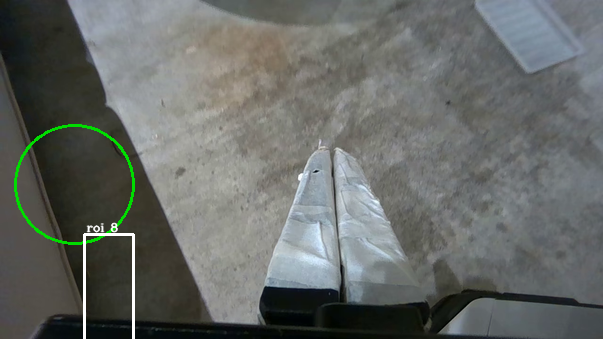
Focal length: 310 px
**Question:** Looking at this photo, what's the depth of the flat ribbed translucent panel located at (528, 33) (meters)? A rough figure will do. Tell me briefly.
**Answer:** About 0.84 m from the camera.

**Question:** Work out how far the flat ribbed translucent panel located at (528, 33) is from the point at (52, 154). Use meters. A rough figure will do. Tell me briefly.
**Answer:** The distance is about 1.28 m.

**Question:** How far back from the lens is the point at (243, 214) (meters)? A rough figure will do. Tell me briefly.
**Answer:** Estimated at 0.68 m.

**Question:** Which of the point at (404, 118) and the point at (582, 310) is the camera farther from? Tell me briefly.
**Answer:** It's the point at (404, 118).

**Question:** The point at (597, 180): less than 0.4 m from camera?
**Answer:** no

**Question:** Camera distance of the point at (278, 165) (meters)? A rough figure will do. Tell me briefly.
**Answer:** Close to 0.72 m.

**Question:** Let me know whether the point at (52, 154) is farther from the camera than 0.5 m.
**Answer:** yes

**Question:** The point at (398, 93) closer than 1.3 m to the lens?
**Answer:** yes

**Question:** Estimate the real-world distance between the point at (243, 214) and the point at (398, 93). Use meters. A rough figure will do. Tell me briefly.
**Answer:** 0.49 m

